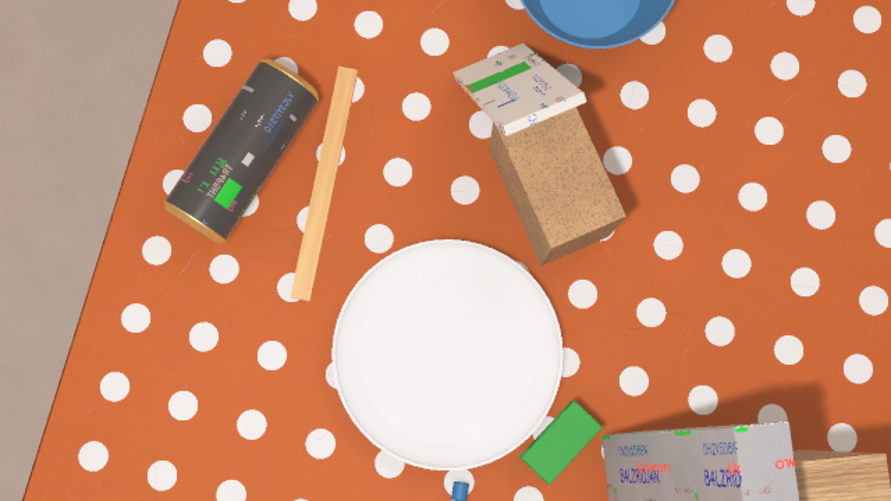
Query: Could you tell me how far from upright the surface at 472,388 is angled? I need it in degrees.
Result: 90°
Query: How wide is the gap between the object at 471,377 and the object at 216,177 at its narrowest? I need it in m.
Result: 0.098 m
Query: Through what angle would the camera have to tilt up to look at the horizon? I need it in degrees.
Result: 82°
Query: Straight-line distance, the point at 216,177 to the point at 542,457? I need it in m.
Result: 0.308 m
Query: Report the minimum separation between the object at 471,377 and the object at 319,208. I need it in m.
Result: 0.027 m
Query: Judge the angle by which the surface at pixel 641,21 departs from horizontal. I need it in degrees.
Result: 65°
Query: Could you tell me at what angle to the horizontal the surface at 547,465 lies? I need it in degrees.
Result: 0°
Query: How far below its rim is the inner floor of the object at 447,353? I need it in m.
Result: 0.012 m
